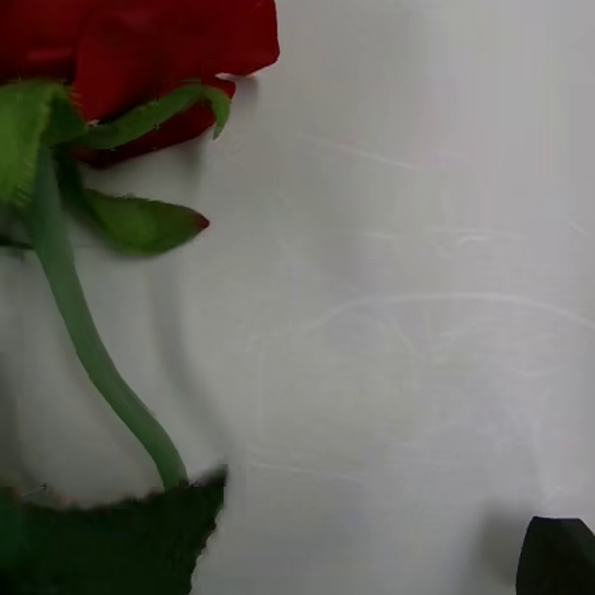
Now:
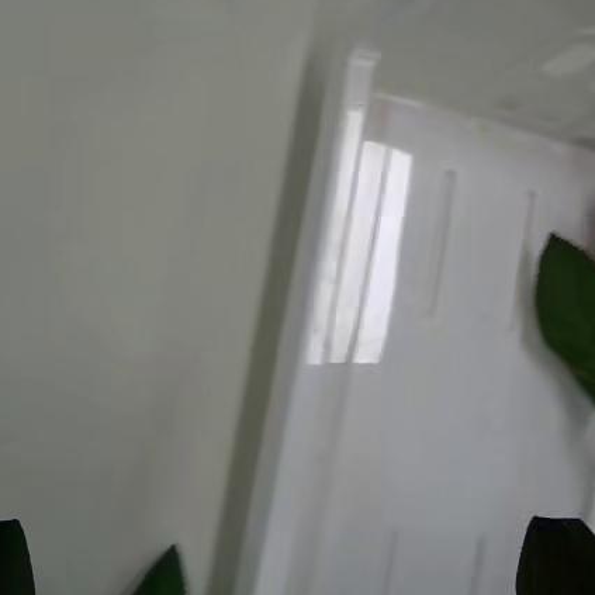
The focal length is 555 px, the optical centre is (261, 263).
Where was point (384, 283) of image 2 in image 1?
out of view
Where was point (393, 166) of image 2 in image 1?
out of view
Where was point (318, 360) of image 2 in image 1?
out of view
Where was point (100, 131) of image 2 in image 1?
[336, 47]
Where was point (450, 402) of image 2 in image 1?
out of view
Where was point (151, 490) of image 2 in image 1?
out of view
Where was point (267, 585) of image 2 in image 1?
out of view
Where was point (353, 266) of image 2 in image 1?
out of view
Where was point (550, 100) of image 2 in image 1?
out of view
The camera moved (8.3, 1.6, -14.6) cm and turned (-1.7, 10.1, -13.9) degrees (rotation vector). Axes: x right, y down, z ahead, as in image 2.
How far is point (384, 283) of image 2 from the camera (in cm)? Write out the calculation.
Same point in image 1: out of view, so can't triangulate
Estimated depth ≈ 27.2 cm
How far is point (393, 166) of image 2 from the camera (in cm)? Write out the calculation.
Same point in image 1: out of view, so can't triangulate
Estimated depth ≈ 27.6 cm
